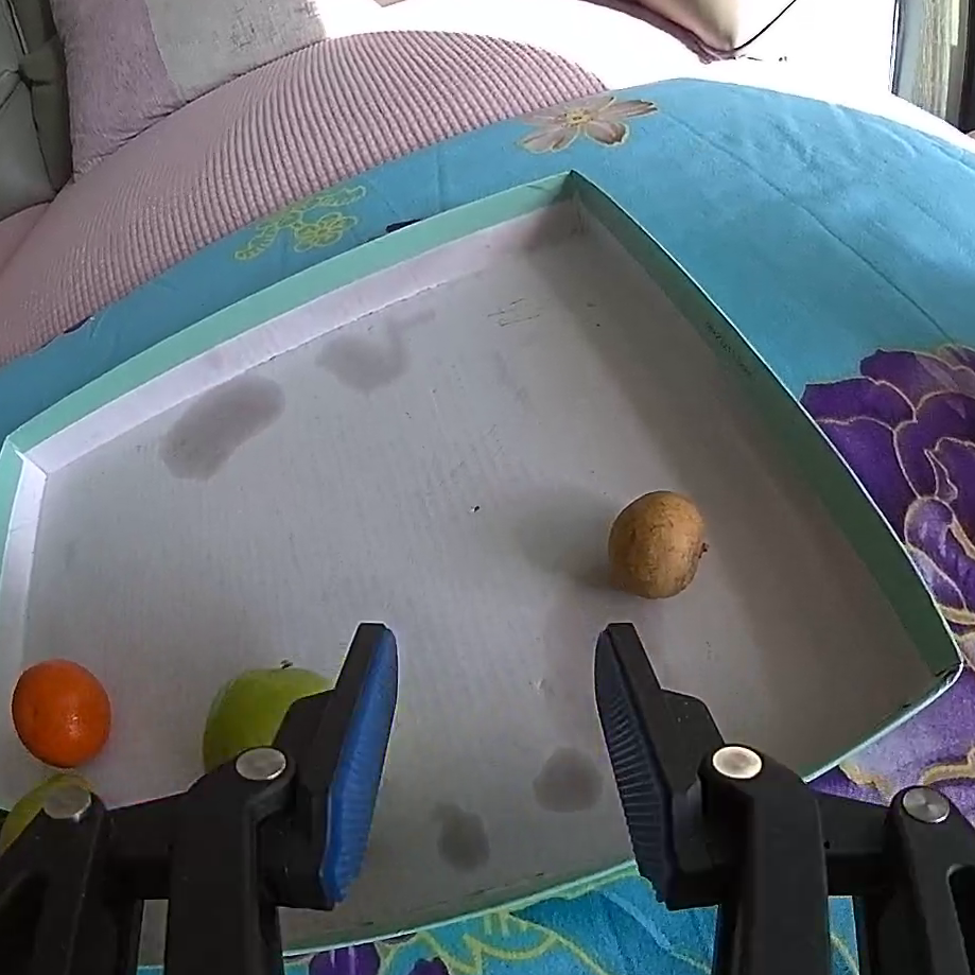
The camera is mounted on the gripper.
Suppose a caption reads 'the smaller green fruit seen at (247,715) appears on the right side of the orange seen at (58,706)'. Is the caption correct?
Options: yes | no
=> yes
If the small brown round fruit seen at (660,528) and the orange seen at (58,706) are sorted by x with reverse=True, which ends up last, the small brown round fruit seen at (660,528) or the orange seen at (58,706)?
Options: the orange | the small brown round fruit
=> the orange
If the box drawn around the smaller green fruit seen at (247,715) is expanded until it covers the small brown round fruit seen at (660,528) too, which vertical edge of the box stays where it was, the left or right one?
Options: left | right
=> left
